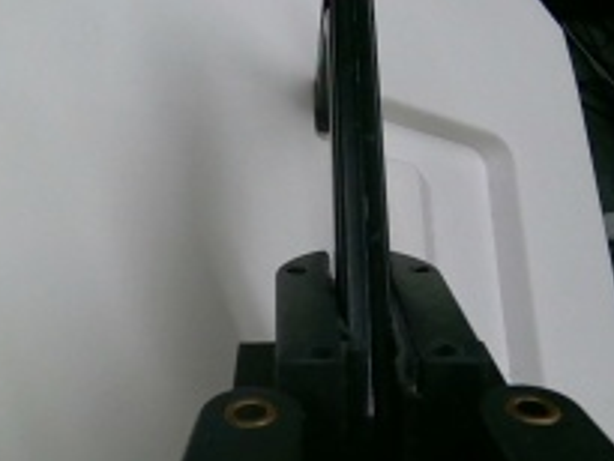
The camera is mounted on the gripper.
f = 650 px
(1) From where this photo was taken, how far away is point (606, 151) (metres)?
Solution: 1.631m
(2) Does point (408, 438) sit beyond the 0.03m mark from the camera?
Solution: yep
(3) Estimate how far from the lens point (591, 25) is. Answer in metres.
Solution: 1.812m
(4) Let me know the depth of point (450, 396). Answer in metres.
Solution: 0.075m
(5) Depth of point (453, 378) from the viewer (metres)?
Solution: 0.075m
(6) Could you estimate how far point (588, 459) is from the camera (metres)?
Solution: 0.062m
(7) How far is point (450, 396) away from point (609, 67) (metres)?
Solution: 1.911m
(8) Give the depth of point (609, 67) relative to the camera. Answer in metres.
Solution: 1.757m
